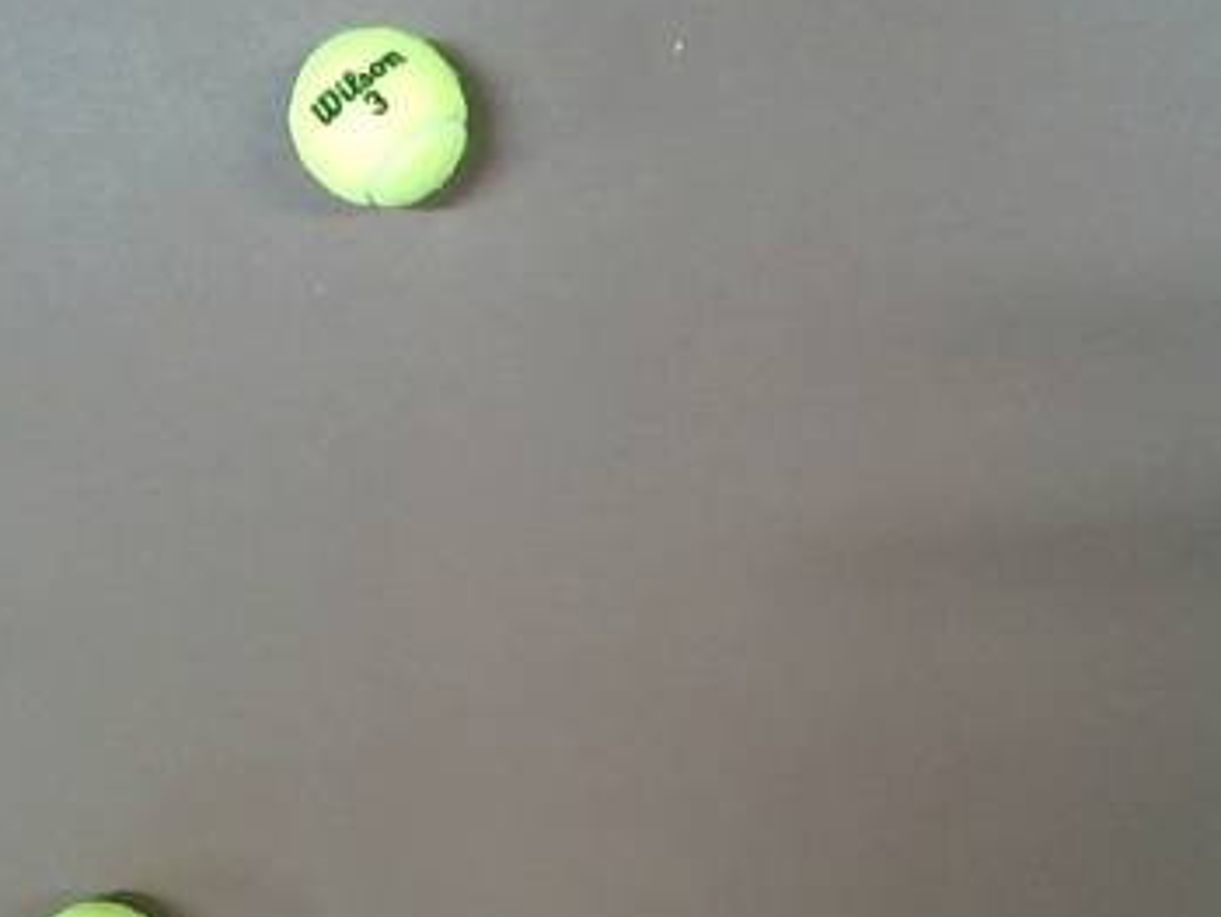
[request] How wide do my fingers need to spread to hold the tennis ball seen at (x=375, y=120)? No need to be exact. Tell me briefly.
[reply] The tennis ball seen at (x=375, y=120): about 7 centimeters.
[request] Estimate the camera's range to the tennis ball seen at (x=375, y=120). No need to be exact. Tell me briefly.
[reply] 51 centimeters.
